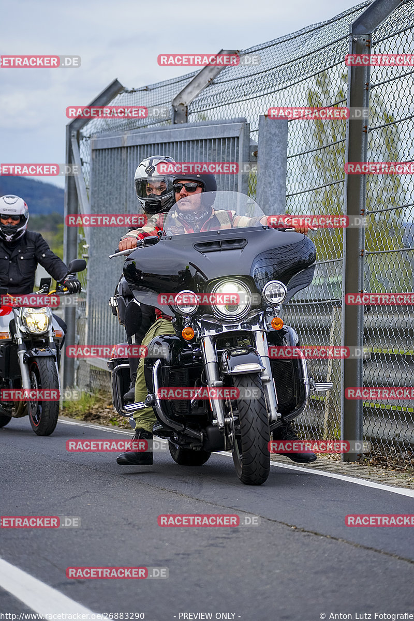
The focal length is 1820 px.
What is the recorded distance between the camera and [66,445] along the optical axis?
46.7 feet

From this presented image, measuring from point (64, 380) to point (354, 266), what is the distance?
10.8m

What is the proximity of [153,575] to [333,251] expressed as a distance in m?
7.58

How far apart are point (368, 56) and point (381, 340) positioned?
1988 millimetres

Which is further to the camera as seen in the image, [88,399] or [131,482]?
[88,399]

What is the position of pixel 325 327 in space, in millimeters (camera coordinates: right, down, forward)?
(930, 132, 14312)

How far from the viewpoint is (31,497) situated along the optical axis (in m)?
9.34

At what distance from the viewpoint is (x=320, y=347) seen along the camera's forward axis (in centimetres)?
1418

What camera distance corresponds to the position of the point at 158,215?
1234cm

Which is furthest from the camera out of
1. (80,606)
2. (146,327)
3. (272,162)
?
(272,162)

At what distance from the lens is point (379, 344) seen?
1271 cm

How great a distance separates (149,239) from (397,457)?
8.99ft

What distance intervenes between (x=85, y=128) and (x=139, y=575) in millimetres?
17723

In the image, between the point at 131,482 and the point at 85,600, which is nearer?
the point at 85,600

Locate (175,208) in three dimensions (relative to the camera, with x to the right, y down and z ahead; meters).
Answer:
(-0.19, -0.62, 11.04)

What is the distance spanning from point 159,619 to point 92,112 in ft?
58.4

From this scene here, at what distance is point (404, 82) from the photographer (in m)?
12.1

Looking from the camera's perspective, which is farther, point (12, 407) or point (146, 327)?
point (12, 407)

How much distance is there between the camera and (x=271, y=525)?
780cm

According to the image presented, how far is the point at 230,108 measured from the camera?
17.4 meters

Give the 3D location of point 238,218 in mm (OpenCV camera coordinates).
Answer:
(187, -549, 10875)

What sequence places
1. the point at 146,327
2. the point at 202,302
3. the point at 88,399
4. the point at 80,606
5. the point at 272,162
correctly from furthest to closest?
the point at 88,399
the point at 272,162
the point at 146,327
the point at 202,302
the point at 80,606

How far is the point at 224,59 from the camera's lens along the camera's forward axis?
1819cm
